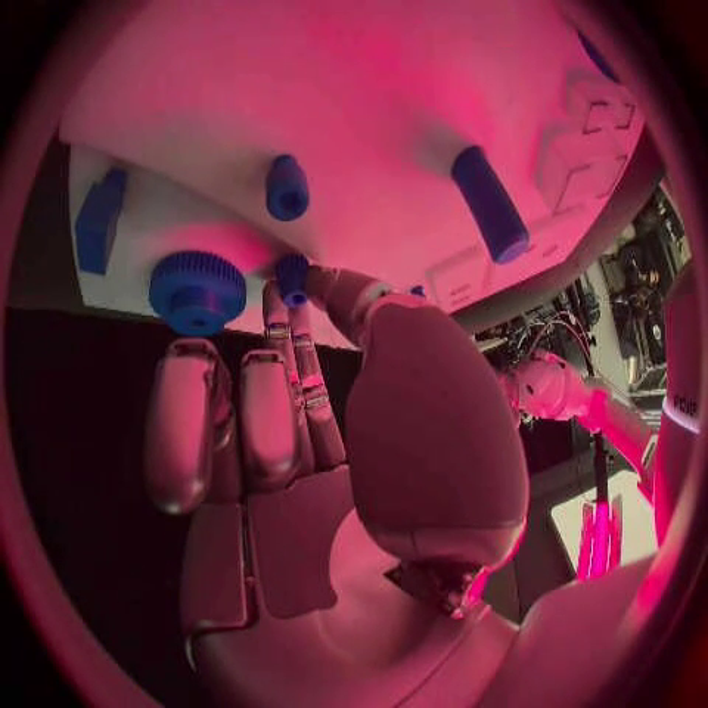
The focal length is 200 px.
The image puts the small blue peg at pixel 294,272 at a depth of 10.4 cm.
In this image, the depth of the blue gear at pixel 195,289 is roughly 8.4 cm.
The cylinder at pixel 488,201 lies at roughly 5.3 cm from the camera.
